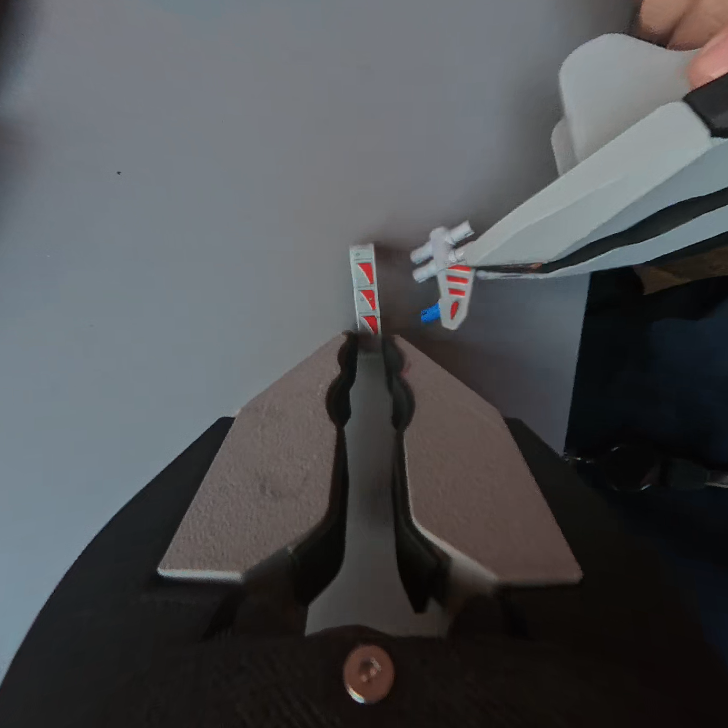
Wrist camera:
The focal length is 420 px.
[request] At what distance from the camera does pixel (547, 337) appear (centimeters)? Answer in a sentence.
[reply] By my estimate, pixel (547, 337) is 17.8cm from the camera.
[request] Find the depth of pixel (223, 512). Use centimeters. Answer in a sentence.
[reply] Along the camera's viewing axis, pixel (223, 512) is 7.3cm out.
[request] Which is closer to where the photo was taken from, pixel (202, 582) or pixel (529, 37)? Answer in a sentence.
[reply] The nearer to the camera, of pixel (202, 582) and pixel (529, 37), is pixel (202, 582).
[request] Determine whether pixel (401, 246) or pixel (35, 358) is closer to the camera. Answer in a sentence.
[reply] Comparing how far pixel (401, 246) and pixel (35, 358) are from the camera, the nearer is pixel (35, 358).
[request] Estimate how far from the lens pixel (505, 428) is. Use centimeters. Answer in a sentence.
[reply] From where the picture was taken, pixel (505, 428) is about 9.1cm away.
